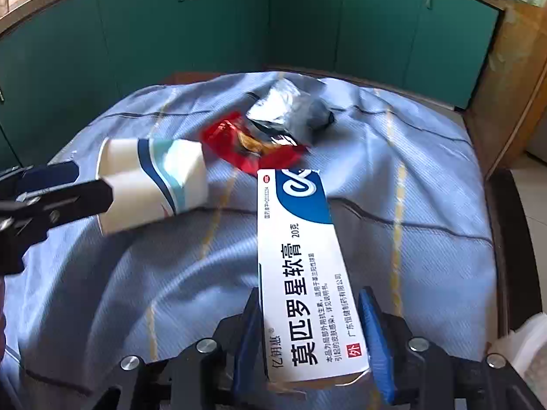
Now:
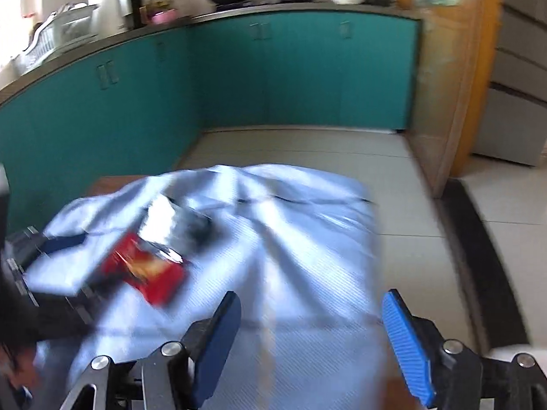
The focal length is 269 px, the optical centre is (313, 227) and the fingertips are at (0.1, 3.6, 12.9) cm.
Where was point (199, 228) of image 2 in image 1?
[321, 120]
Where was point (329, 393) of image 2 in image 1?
[452, 297]
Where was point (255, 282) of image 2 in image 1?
[383, 183]
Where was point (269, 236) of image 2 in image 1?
[394, 147]
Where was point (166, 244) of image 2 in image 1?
[284, 125]
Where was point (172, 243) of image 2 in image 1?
[291, 126]
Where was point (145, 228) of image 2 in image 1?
[258, 108]
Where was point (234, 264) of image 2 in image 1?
[360, 162]
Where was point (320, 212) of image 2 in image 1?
[436, 140]
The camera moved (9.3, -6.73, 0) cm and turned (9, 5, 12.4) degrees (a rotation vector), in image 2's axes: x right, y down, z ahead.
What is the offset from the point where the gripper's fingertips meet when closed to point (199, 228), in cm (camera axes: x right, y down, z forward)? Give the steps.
In image 1: (321, 120)
Lens distortion: too large to triangulate
Estimated depth ≈ 27.8 cm
Right of the camera ≈ -12.6 cm
Down from the camera ≈ 0.0 cm
From the fingertips = (right, down, depth) − fingertips = (-12.6, 0.0, 27.8) − (0.1, 3.6, 12.9) = (-12.7, -3.6, 14.9) cm
Between the fingers? no
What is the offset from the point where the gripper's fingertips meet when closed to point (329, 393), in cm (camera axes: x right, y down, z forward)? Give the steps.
In image 1: (452, 297)
Lens distortion: too large to triangulate
Estimated depth ≈ 17.7 cm
Right of the camera ≈ 1.2 cm
Down from the camera ≈ 12.7 cm
From the fingertips = (right, down, depth) − fingertips = (1.2, 12.7, 17.7) − (0.1, 3.6, 12.9) = (1.1, 9.1, 4.8) cm
Between the fingers? no
